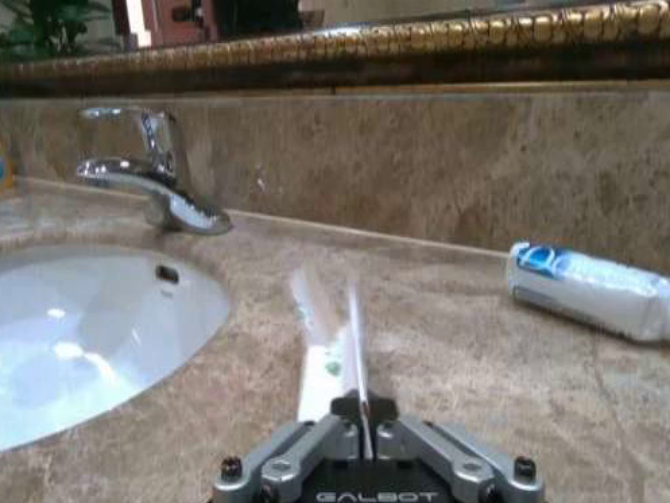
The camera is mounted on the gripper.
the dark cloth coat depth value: Dark cloth coat not visible.
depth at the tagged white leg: Not found.
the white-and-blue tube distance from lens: 29 cm.
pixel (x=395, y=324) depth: 34 cm.
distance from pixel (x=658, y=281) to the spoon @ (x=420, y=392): Can't see any spoon.
